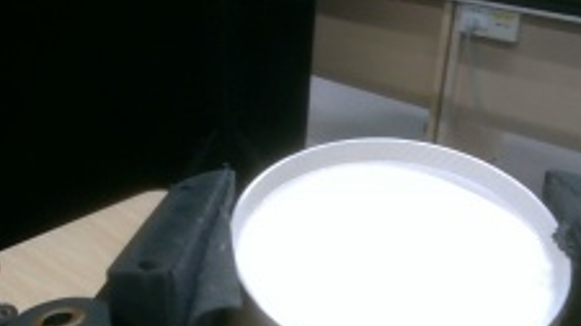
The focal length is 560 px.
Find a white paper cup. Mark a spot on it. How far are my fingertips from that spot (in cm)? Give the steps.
Where the fingertips would meet: at (379, 203), depth ≈ 11.2 cm
White paper cup: at (406, 267), depth ≈ 8.6 cm
Forward = object depth - fingertip depth = 8.6 - 11.2 = -2.6 cm
Right of the fingertips ≈ 0.2 cm
Down from the fingertips ≈ 0.8 cm
Total distance = √(forward² + right² + down²) = √((-2.6)² + 0.2² + 0.8²) = 2.7 cm
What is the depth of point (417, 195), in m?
0.104
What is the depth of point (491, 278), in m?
0.085
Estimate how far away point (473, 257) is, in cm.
8.9
